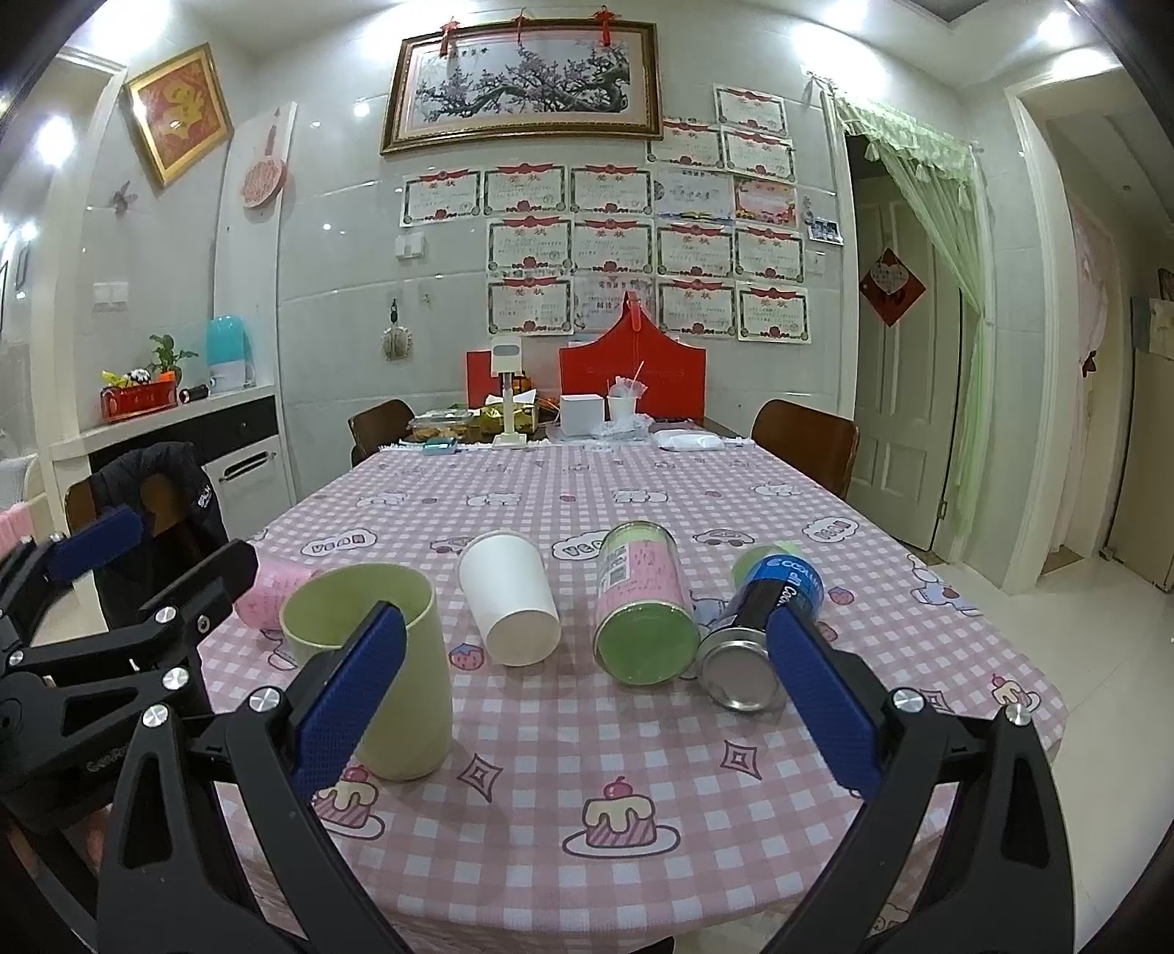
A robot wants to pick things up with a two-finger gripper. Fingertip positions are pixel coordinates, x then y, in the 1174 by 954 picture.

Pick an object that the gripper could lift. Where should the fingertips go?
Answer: [[453, 605], [563, 589]]

